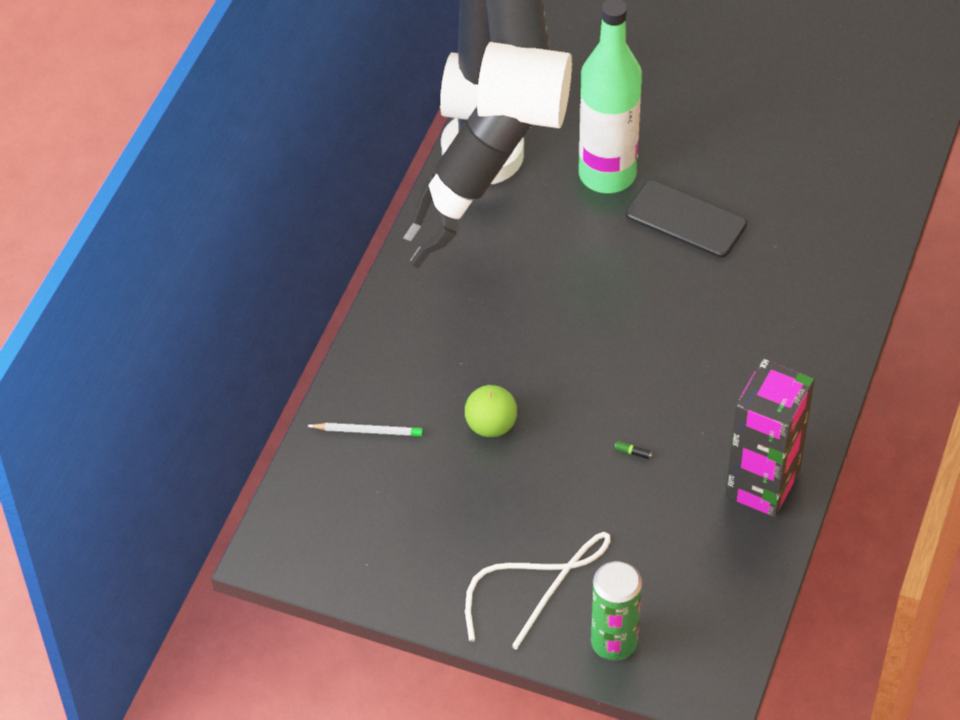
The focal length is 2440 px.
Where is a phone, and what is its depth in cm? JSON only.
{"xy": [686, 218], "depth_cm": 316.4}
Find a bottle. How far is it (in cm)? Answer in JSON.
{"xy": [610, 107], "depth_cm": 307.4}
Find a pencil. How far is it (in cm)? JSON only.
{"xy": [369, 429], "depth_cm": 296.7}
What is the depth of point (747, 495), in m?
2.886
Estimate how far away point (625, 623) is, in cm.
271.0
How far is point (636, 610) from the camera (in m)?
2.706
